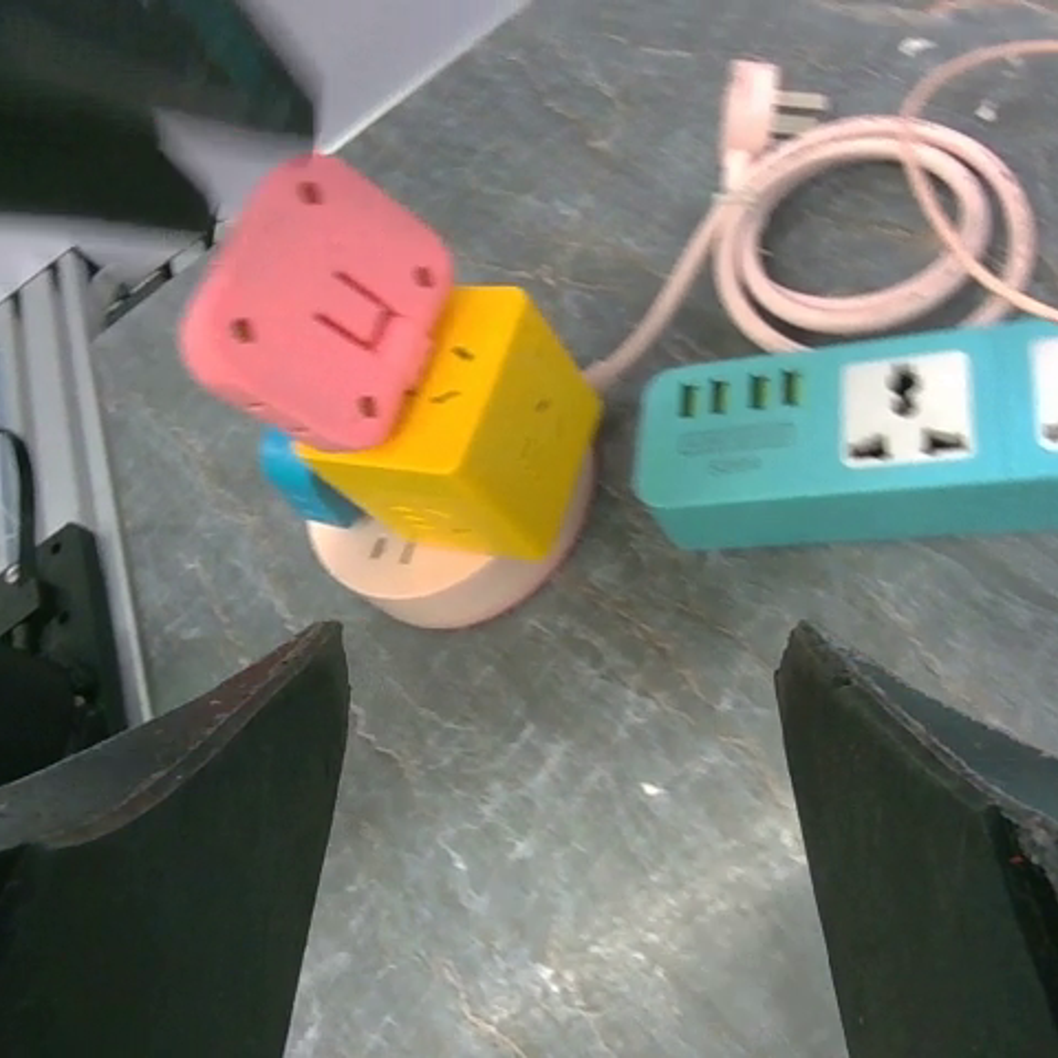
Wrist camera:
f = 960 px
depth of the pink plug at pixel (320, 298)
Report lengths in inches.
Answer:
Around 9.2 in.
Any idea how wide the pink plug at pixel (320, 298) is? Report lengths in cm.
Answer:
Around 5.7 cm.
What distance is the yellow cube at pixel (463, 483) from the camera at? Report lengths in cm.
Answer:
Around 24.7 cm.
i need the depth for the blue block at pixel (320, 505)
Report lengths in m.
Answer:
Around 0.298 m.
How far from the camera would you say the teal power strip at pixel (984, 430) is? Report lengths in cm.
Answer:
Around 24.9 cm.
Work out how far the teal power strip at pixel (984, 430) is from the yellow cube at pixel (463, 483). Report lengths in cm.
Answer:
Around 13.7 cm.
